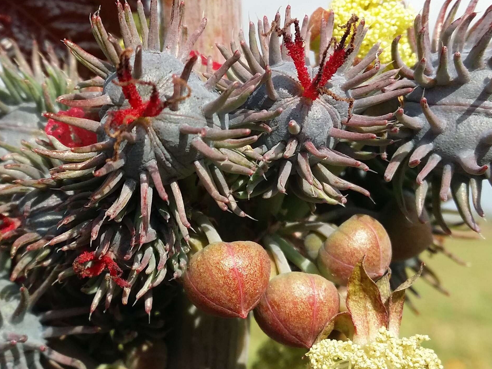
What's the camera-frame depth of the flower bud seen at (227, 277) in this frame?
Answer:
11.5 centimetres.
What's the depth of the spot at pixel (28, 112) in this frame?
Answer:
14.0 centimetres.
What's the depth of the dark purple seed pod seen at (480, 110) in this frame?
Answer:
11.7 centimetres.
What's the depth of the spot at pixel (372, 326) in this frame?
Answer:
12.2 centimetres.
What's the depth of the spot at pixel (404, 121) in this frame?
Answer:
11.8 centimetres.
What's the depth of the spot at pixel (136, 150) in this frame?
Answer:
11.2 centimetres.
